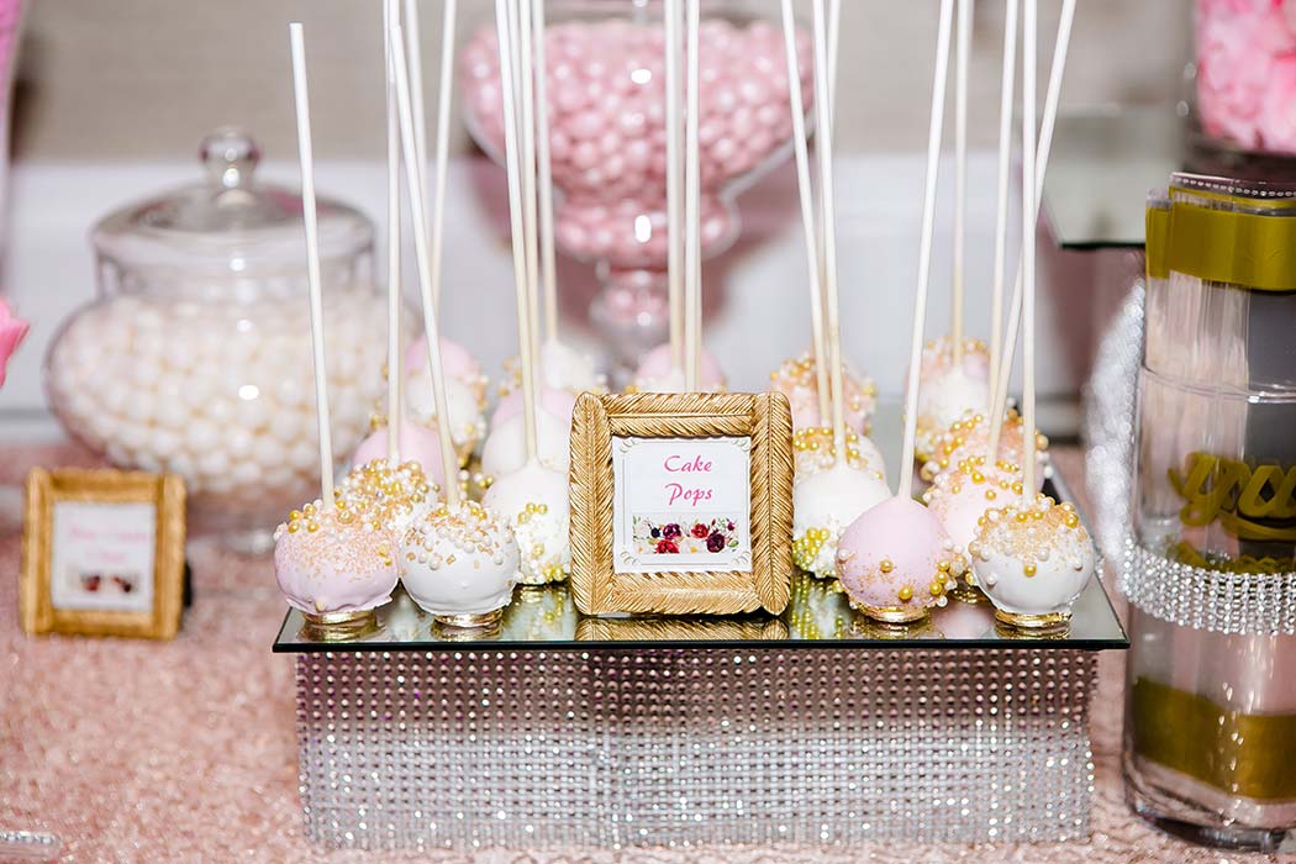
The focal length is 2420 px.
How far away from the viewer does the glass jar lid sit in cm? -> 97.3 cm
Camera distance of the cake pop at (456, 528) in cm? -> 76.0 cm
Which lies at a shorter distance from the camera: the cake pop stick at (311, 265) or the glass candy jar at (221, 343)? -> the cake pop stick
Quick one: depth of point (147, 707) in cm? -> 90.8 cm
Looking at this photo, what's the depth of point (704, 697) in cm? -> 79.3 cm
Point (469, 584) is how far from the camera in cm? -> 75.9 cm
